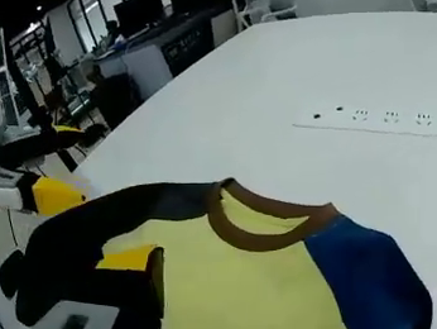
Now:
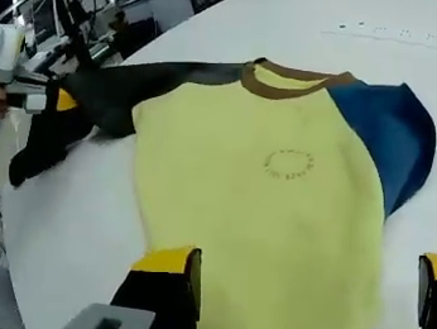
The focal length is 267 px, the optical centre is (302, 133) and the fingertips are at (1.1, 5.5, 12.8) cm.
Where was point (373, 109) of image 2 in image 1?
[358, 273]
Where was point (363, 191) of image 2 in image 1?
out of view
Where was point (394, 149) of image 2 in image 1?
out of view
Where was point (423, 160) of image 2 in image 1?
out of view
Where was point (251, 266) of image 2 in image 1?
out of view
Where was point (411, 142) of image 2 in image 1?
[402, 321]
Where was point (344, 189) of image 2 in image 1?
out of view
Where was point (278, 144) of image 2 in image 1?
[258, 324]
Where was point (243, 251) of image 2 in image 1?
out of view
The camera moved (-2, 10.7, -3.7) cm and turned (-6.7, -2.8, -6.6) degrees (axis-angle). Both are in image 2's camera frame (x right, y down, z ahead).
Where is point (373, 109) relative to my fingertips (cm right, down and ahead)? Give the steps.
Same point in image 1: (358, 273)
Lens distortion: too large to triangulate
Depth by eye ≈ 20.7 cm
Right of the camera ≈ 5.7 cm
Down from the camera ≈ -1.9 cm
Offset = (right, down, depth) − fingertips = (5.7, -1.9, 20.7) − (1.1, 5.5, 12.8) = (4.6, -7.4, 7.9) cm
If I closed now, would that point be between the fingertips? no
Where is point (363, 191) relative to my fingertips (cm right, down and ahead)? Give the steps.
Same point in image 1: out of view, so can't triangulate
Depth by eye ≈ 15.9 cm
Right of the camera ≈ 3.8 cm
Down from the camera ≈ 3.6 cm
Offset = (right, down, depth) − fingertips = (3.8, 3.6, 15.9) − (1.1, 5.5, 12.8) = (2.7, -1.9, 3.1) cm
If I closed now, would that point be between the fingertips? no
